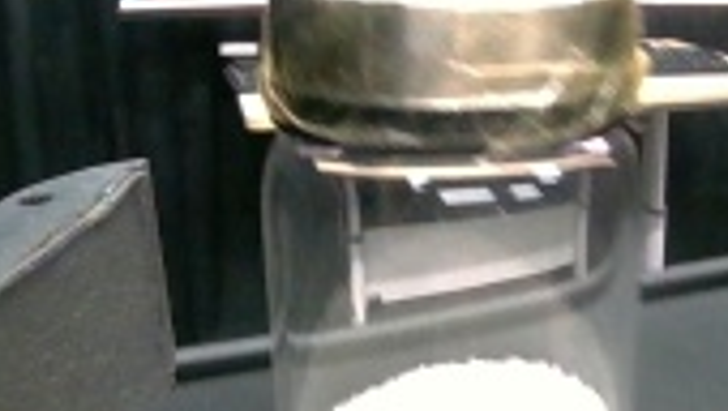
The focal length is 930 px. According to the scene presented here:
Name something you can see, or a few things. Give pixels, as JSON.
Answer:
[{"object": "jar", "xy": [451, 314]}]

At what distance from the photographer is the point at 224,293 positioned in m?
2.172

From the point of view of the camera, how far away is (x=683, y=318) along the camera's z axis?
0.253 metres

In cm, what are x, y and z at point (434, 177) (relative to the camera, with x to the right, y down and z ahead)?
(0.9, -0.3, 11.5)

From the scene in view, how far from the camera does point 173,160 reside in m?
2.073

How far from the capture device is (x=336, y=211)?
122 millimetres

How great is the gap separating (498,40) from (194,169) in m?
2.016

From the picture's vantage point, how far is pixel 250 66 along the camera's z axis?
5.906 feet

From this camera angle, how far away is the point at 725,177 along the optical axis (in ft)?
6.816

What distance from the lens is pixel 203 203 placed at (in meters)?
2.117

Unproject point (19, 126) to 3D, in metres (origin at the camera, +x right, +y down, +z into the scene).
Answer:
(-0.665, -0.161, 1.961)

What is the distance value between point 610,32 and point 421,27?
0.081ft

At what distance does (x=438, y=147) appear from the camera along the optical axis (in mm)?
113
